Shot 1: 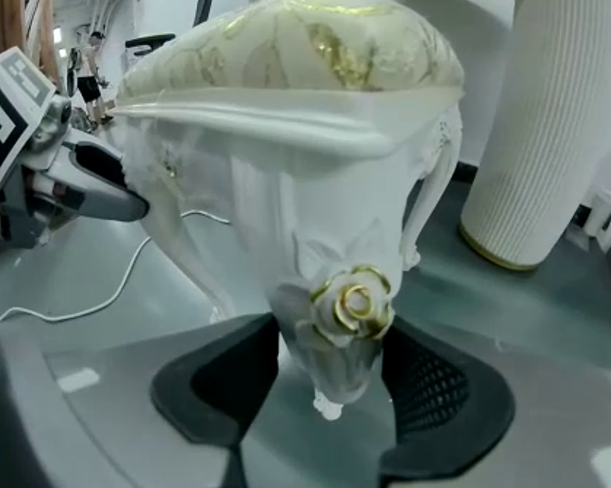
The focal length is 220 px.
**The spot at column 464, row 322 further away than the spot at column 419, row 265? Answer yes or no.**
no

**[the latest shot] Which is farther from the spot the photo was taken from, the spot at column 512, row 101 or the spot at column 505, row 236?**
the spot at column 505, row 236

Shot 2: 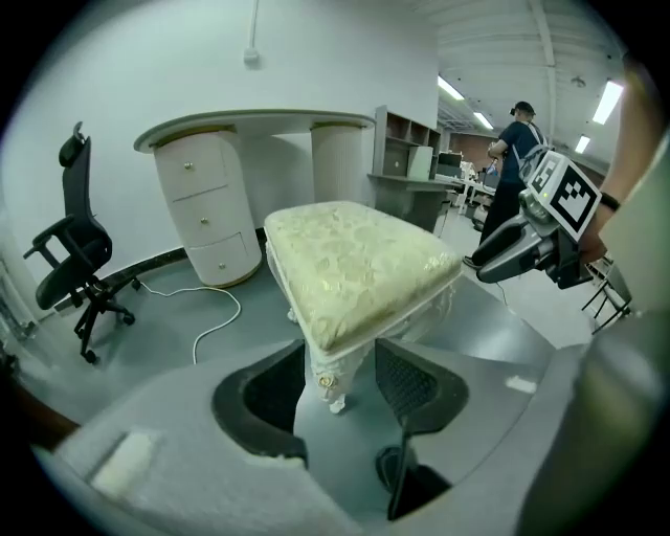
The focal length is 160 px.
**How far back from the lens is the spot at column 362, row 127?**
about 66.9 centimetres

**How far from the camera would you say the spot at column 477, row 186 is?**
about 241.8 centimetres

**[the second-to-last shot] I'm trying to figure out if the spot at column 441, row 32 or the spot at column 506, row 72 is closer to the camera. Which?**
the spot at column 506, row 72

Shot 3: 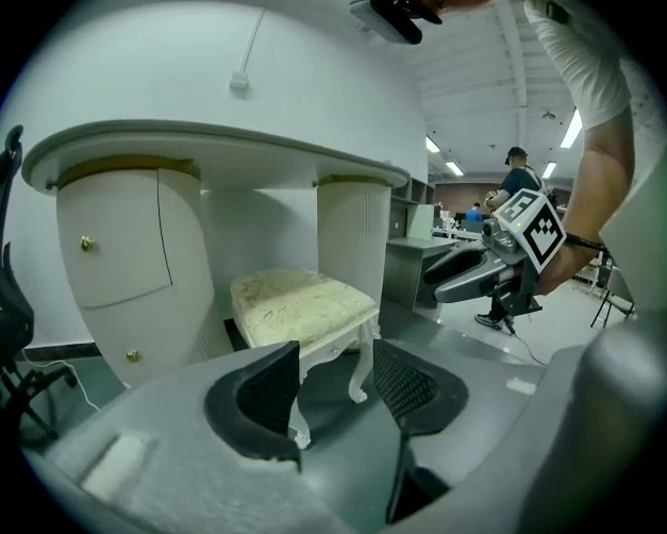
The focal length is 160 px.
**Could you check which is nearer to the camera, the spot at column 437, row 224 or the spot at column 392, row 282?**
the spot at column 392, row 282

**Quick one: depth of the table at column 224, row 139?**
about 19.9 centimetres

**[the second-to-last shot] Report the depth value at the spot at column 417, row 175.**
about 143.3 centimetres

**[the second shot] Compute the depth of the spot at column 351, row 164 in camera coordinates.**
about 76.3 centimetres

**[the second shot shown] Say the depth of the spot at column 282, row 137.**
about 87.8 centimetres

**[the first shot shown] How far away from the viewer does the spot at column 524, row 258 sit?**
about 40.0 centimetres

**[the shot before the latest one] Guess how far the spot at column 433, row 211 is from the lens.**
about 151.1 centimetres

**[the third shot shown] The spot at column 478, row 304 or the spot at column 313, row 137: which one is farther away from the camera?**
the spot at column 478, row 304

